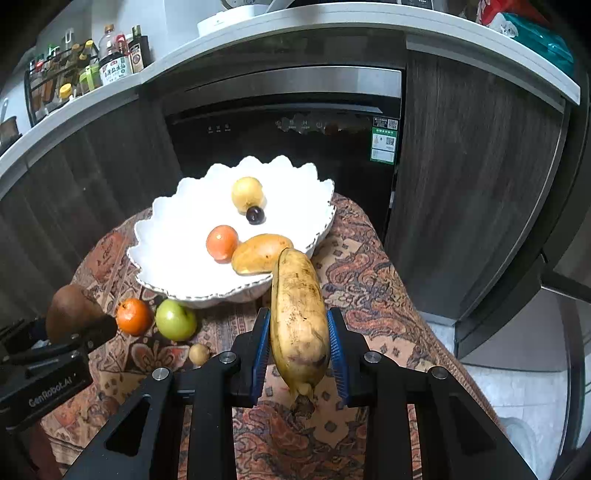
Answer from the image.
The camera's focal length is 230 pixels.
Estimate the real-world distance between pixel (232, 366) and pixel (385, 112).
Straight line: 39.8 centimeters.
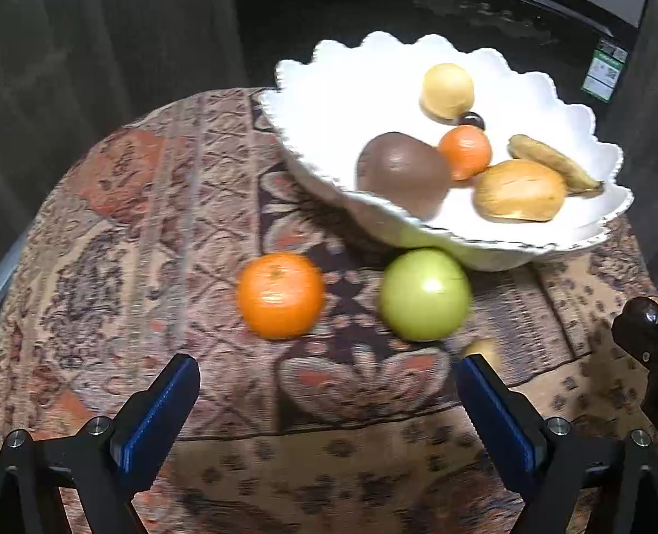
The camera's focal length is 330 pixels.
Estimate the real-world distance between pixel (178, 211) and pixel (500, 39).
Straight line: 42.7 centimeters.
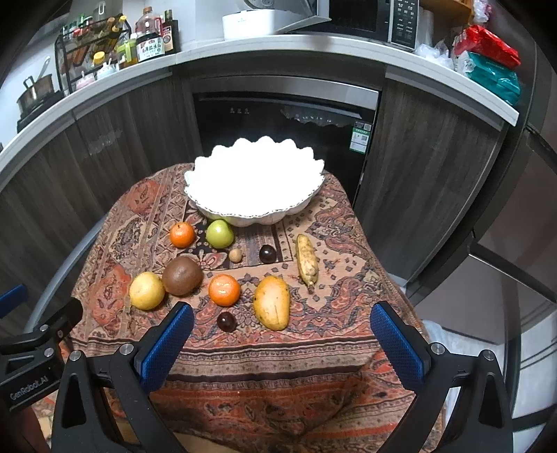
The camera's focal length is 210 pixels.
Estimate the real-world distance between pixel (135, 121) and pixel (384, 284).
Straight line: 77.4 centimeters.
